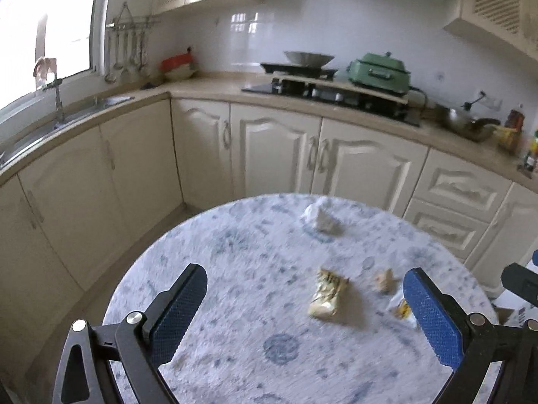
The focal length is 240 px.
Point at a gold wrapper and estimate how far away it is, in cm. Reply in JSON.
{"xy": [328, 297], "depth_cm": 28.2}
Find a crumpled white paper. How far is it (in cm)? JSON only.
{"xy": [320, 218], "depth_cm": 38.2}
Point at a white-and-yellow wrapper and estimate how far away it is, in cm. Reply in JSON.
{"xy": [402, 309], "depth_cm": 27.6}
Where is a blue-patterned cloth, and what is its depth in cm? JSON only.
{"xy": [235, 269], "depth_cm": 30.2}
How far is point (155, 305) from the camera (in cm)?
7.3
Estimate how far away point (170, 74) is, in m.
1.290
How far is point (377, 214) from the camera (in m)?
0.453
